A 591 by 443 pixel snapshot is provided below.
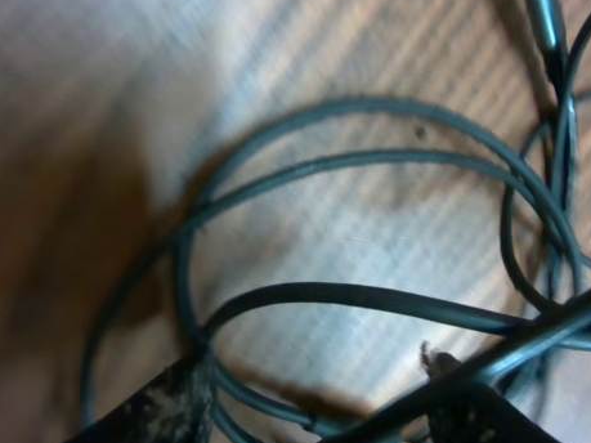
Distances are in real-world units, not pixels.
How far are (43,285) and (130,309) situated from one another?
0.066 feet

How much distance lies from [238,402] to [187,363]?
5.2 cm

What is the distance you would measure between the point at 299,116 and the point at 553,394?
0.593 ft

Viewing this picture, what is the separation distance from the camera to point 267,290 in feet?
0.370

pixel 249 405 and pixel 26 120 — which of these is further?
pixel 249 405

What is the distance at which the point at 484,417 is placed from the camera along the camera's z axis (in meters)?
0.062

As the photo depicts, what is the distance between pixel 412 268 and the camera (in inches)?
5.39

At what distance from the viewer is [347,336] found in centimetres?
13.5

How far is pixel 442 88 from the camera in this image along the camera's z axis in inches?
4.80

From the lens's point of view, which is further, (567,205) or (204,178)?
(567,205)

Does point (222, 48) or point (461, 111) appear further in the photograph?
point (461, 111)

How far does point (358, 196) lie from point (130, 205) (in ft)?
0.201

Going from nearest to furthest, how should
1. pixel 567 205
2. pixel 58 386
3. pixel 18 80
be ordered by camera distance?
pixel 18 80 < pixel 58 386 < pixel 567 205

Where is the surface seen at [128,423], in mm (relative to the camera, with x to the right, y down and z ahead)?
(-24, 29, 62)

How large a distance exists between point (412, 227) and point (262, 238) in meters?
0.050

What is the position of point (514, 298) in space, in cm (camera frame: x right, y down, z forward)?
(8.7, 3.0, 15.9)

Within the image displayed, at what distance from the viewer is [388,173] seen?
0.405ft

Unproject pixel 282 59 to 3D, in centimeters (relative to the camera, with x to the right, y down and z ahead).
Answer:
(-0.3, -4.0, 10.4)

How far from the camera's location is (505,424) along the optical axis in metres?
0.059

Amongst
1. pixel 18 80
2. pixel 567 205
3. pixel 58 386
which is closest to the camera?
pixel 18 80

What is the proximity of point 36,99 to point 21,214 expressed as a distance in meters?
0.025

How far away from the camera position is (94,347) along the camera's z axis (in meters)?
0.109

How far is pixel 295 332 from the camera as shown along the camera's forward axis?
0.128m
